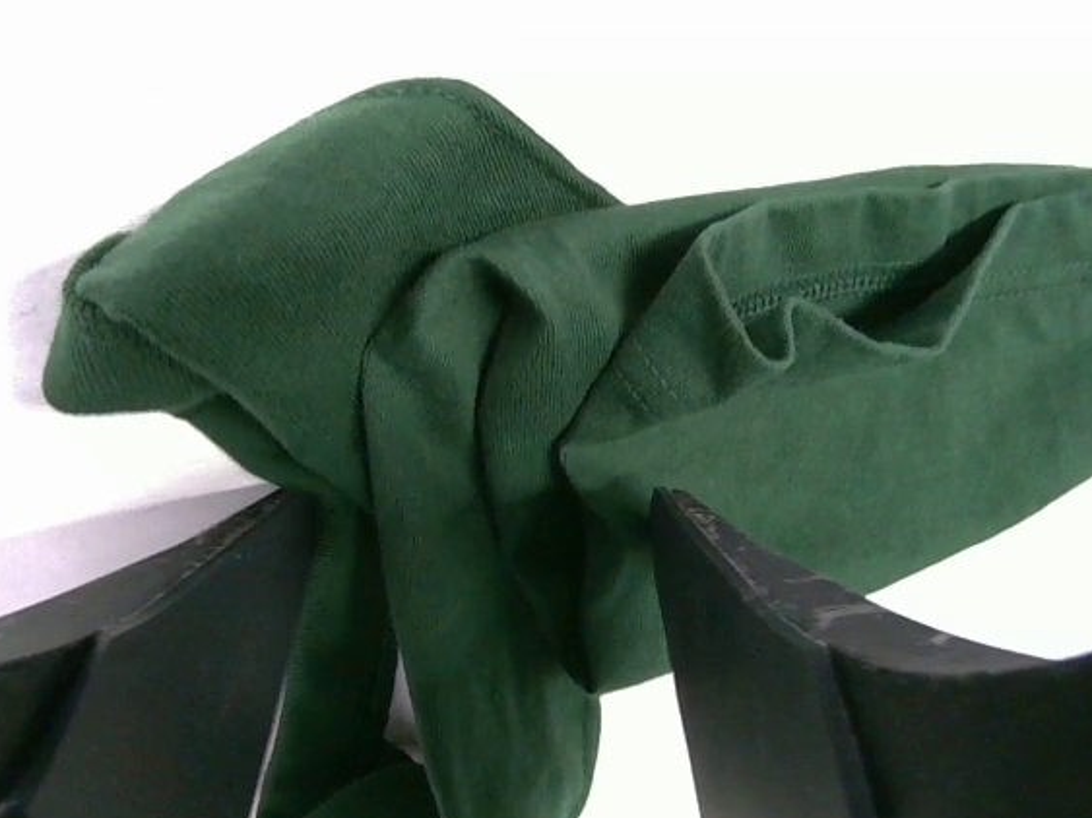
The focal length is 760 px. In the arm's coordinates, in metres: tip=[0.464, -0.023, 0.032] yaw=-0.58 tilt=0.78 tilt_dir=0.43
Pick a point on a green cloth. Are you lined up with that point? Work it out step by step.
Green cloth: at (414, 320)
Spot straight below the gripper: (477, 506)
Gap right in the picture ≈ -0.016 m
Gap up in the picture ≈ 0.039 m
Picture right, in the arm's axes = (cos(yaw), sin(yaw)) = (cos(-0.58), sin(-0.58)) = (0.836, -0.548)
Picture up, in the arm's axes = (-sin(yaw), cos(yaw)) = (0.548, 0.836)
Move = gap right × picture right + gap up × picture up = -0.016 × (0.836, -0.548) + 0.039 × (0.548, 0.836) = (0.008, 0.041) m
New position = tip + move = (0.464, -0.023) + (0.008, 0.041) = (0.472, 0.018) m
Length of the move = √(0.008² + 0.041²) = 0.042 m
Lined up (within 0.02 m)? 0.042 ≥ 0.02, so no
